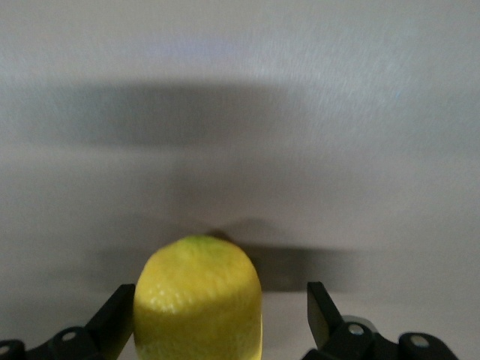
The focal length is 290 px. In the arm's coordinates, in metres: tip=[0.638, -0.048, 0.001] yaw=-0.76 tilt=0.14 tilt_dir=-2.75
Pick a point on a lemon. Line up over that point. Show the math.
Lemon: pixel (199, 304)
Spot straight below the gripper: (222, 286)
Offset right in the picture ≈ -0.004 m
Offset up in the picture ≈ 0.021 m (measured parallel to the ground, though from here the point appears below the landing spot)
Picture right, in the arm's axes = (cos(yaw), sin(yaw)) = (cos(-0.76), sin(-0.76)) = (0.725, -0.689)
Picture up, in the arm's axes = (-sin(yaw), cos(yaw)) = (0.689, 0.725)
Move = offset right * picture right + offset up * picture up = -0.004 * (0.725, -0.689) + 0.021 * (0.689, 0.725) = (0.012, 0.018) m
Target = tip + move = (0.638, -0.048) + (0.012, 0.018) = (0.650, -0.030) m
Distance to move = sqrt(0.012^2 + 0.018^2) = 0.022 m
Lined up before the move (within 0.02 m)? 0.022 >= 0.02, so no
